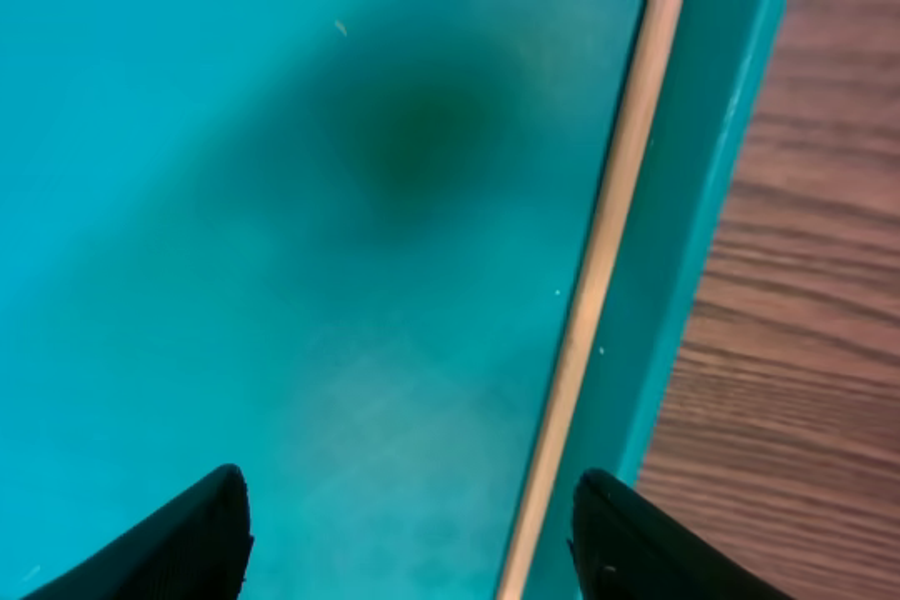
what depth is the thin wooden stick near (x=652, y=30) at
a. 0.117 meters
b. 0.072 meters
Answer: a
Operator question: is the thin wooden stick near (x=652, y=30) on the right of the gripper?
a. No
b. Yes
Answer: b
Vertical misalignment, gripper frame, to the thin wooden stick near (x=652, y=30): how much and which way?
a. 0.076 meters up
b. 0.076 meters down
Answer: a
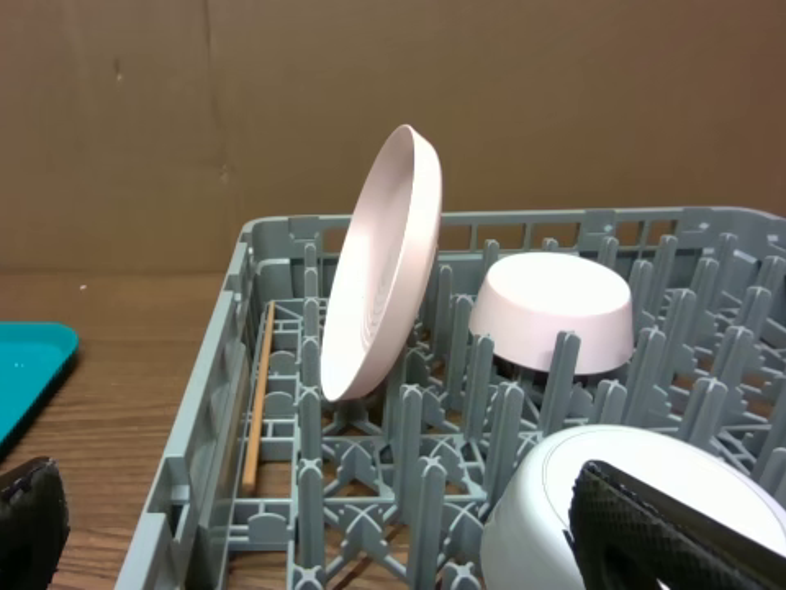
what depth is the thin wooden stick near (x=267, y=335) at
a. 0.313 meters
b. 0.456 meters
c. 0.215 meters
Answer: b
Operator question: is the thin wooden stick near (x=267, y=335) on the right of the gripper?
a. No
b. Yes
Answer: a
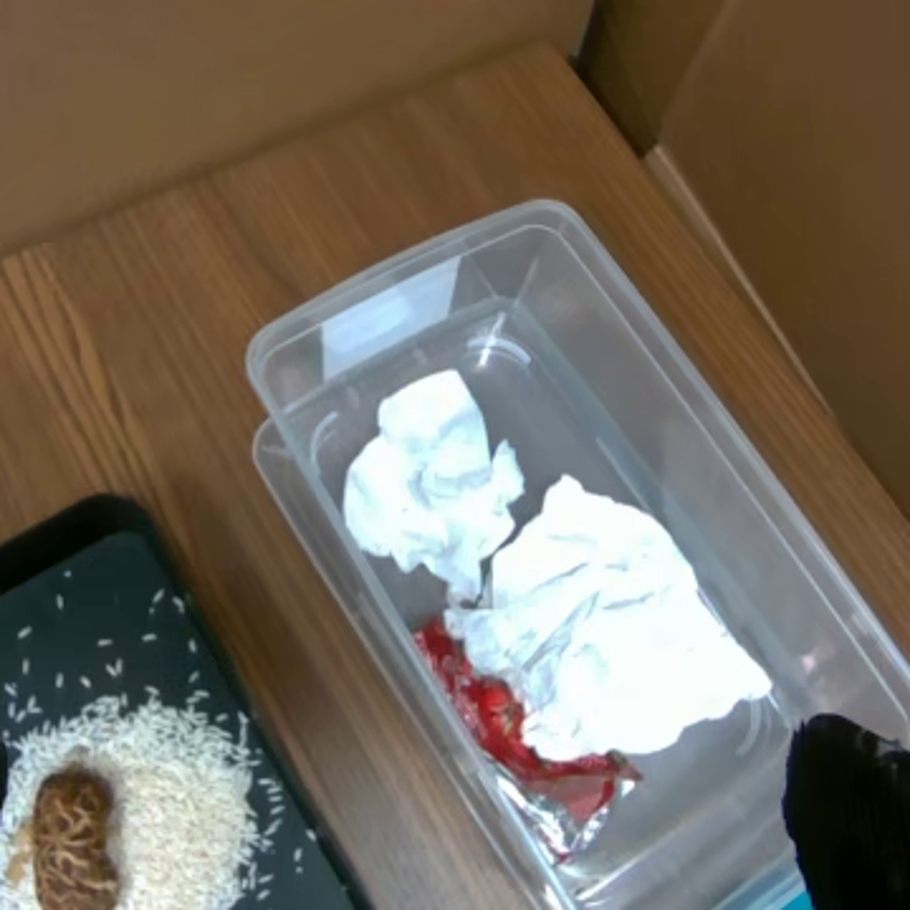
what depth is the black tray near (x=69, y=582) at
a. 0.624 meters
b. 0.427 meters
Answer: b
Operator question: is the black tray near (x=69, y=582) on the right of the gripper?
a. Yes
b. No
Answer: b
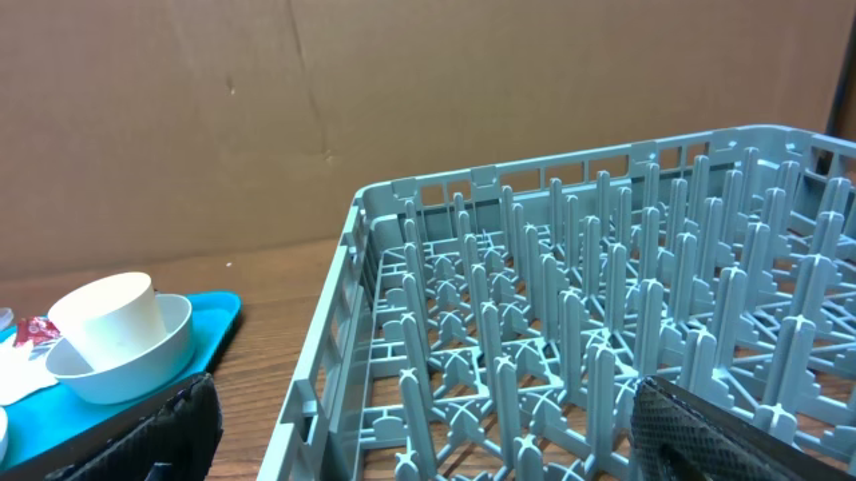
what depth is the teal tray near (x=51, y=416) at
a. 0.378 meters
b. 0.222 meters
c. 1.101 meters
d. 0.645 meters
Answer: a
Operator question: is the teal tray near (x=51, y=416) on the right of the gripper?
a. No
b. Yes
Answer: a
